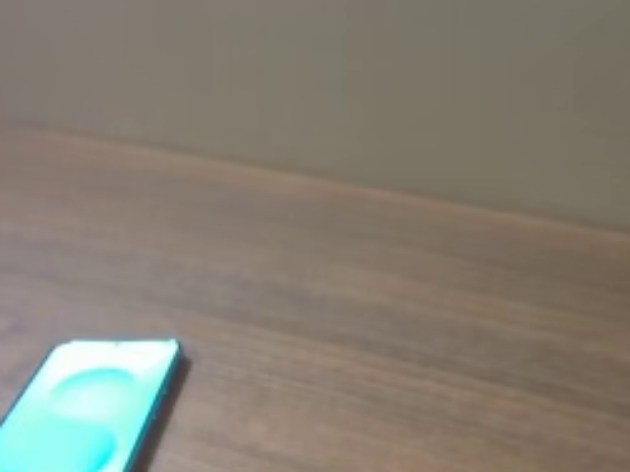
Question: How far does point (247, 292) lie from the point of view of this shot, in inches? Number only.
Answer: 21.2

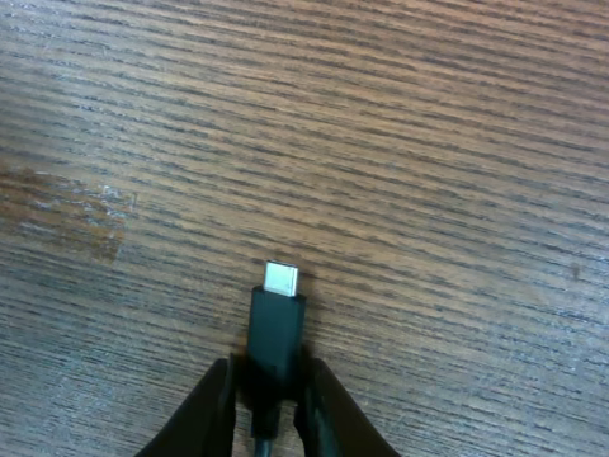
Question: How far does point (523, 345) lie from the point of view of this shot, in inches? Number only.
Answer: 3.9

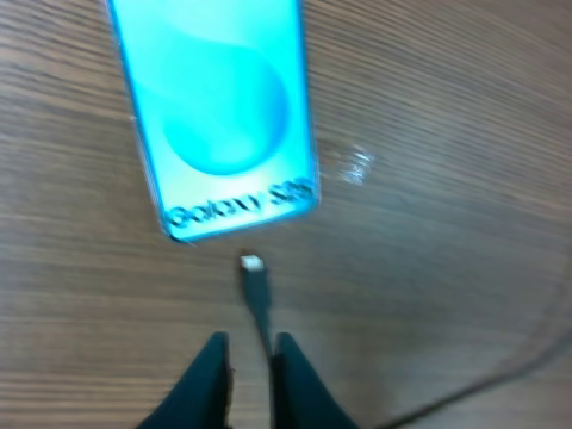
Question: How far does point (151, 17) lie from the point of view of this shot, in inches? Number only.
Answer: 5.3

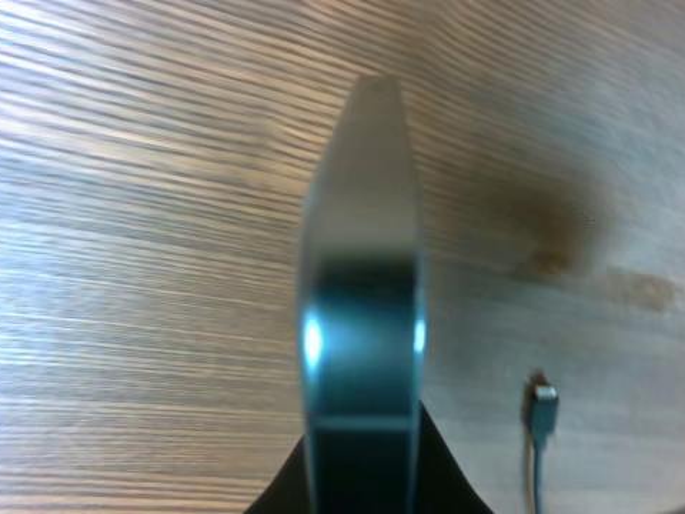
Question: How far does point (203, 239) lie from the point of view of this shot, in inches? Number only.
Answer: 5.9

